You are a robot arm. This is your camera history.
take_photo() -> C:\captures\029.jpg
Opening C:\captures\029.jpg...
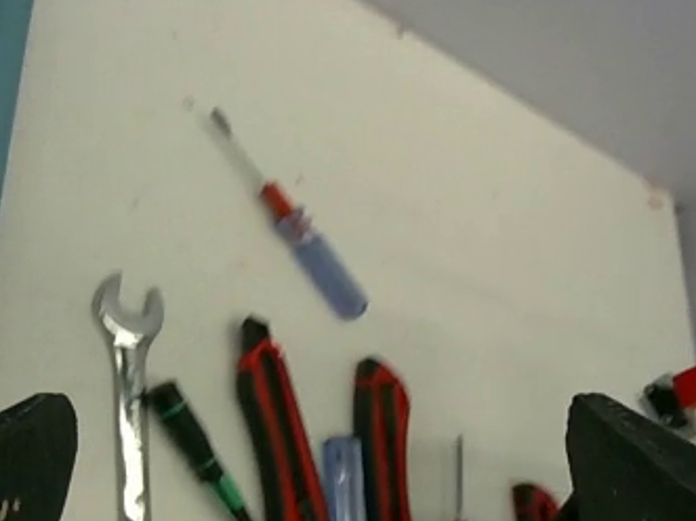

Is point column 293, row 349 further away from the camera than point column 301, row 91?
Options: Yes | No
No

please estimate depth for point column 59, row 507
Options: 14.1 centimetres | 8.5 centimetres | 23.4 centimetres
14.1 centimetres

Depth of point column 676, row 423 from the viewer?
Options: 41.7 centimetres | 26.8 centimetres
41.7 centimetres

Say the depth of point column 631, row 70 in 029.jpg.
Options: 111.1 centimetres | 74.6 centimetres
74.6 centimetres

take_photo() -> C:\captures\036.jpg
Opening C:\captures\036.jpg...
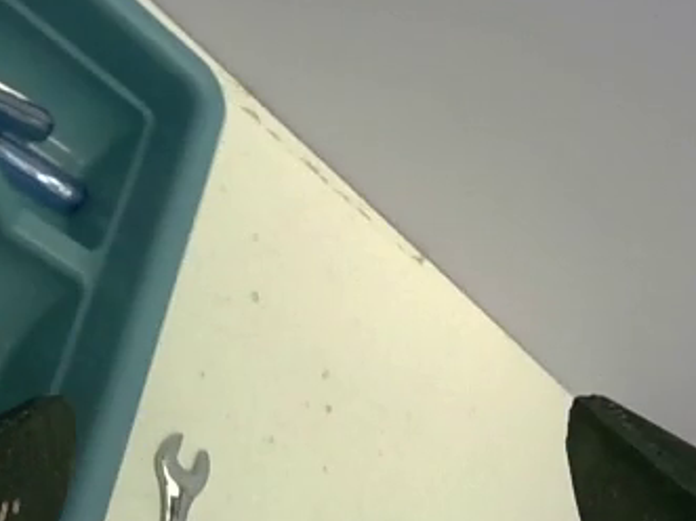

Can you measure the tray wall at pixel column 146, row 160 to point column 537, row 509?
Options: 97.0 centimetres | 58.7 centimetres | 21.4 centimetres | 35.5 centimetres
58.7 centimetres

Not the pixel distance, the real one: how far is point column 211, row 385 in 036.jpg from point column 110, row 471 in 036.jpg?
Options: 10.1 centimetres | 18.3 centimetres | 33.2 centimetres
18.3 centimetres

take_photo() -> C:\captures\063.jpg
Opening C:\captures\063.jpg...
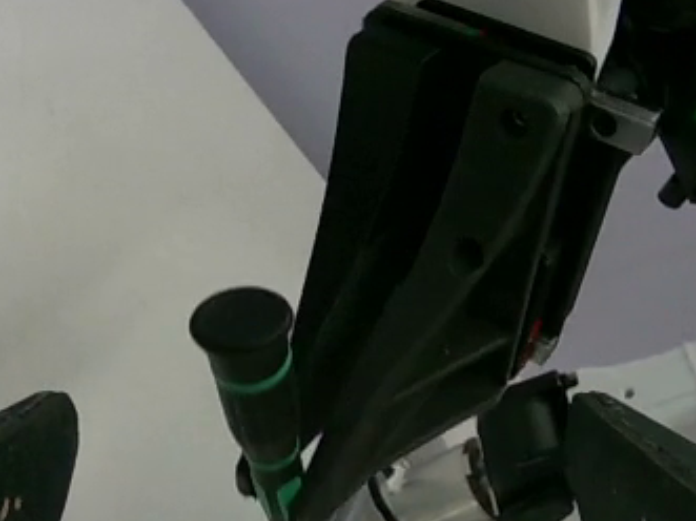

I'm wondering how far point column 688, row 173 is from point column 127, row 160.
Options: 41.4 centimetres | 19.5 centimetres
41.4 centimetres

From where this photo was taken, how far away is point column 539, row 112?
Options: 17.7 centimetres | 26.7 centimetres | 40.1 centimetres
17.7 centimetres

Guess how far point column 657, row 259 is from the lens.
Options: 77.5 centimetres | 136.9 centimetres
77.5 centimetres

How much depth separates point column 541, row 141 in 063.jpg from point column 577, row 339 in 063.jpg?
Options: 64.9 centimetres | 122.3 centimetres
64.9 centimetres

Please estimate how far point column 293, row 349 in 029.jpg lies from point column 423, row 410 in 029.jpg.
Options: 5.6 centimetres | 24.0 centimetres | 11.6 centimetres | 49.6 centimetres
11.6 centimetres

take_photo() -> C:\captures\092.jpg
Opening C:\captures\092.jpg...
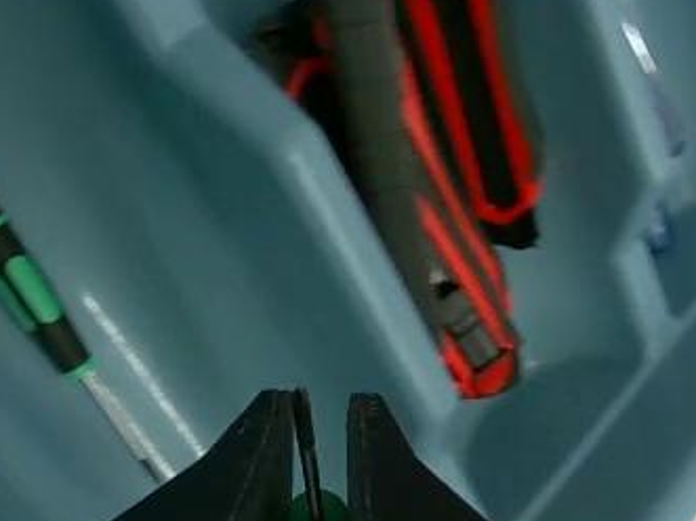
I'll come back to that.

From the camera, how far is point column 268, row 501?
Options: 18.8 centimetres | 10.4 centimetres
10.4 centimetres

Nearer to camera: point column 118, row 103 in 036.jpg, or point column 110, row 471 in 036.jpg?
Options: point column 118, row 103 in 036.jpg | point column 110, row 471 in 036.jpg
point column 110, row 471 in 036.jpg

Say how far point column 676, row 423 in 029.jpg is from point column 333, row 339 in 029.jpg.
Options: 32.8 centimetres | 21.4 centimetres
21.4 centimetres

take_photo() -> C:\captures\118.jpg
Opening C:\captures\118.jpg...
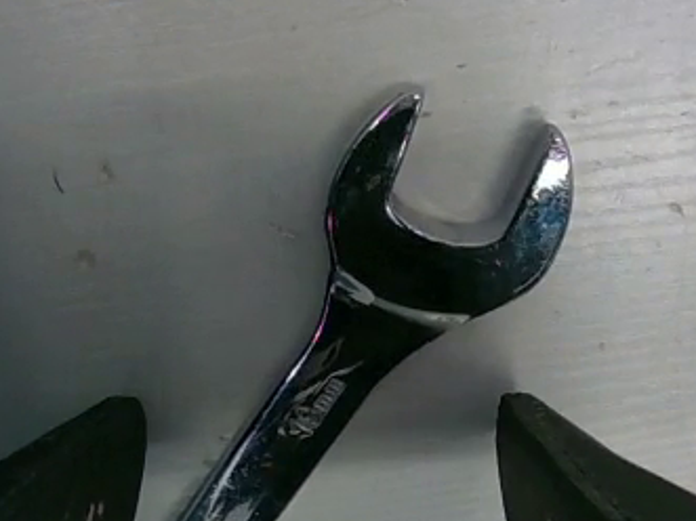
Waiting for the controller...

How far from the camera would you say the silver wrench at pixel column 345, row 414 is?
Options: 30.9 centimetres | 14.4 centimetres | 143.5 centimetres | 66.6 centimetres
14.4 centimetres

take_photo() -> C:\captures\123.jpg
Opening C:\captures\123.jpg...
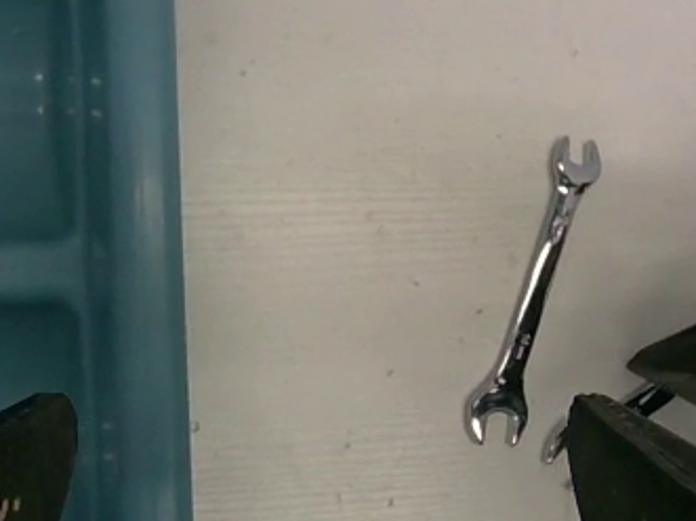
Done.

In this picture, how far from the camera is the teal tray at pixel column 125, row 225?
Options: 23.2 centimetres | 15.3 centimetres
23.2 centimetres

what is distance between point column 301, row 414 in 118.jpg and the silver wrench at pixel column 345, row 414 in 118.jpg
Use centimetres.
0.8 centimetres

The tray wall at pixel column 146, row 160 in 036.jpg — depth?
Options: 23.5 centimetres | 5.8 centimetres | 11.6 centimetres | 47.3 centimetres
47.3 centimetres

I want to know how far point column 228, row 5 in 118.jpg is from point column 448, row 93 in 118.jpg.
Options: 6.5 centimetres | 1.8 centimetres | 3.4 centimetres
3.4 centimetres

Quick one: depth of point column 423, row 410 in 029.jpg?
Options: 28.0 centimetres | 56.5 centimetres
56.5 centimetres

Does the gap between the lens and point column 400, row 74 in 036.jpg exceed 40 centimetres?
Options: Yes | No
Yes

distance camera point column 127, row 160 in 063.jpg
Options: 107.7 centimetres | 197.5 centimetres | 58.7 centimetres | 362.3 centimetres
58.7 centimetres

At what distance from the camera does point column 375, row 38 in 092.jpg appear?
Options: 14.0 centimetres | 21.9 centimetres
21.9 centimetres

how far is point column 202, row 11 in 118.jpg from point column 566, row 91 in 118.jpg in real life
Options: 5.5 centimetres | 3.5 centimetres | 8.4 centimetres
5.5 centimetres

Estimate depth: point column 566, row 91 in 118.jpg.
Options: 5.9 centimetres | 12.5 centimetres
12.5 centimetres

